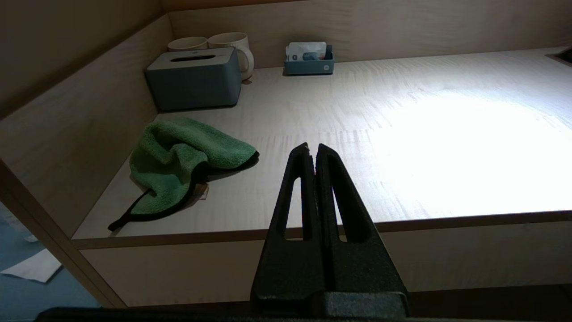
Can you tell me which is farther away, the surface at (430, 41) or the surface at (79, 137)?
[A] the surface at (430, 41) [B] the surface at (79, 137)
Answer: A
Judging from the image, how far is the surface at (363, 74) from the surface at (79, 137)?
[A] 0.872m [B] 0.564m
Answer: B
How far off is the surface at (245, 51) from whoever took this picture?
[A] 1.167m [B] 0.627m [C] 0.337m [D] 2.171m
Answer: B
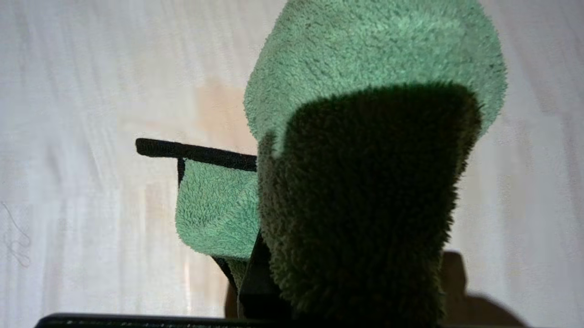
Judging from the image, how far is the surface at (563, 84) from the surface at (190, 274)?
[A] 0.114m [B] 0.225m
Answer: B
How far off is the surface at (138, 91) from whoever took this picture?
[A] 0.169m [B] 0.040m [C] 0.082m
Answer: A
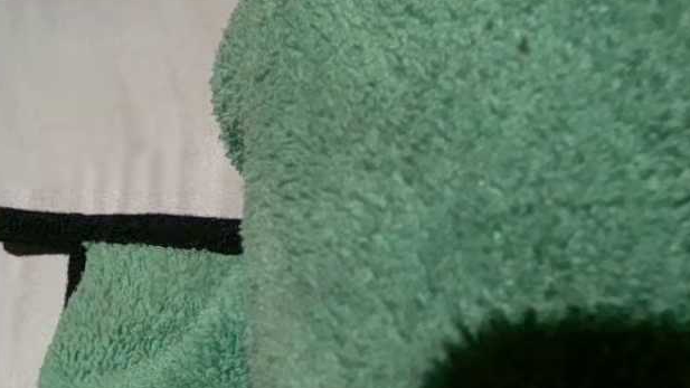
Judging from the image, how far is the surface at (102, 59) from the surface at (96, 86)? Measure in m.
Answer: 0.009m.
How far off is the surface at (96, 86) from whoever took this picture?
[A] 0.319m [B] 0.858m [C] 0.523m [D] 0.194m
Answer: D
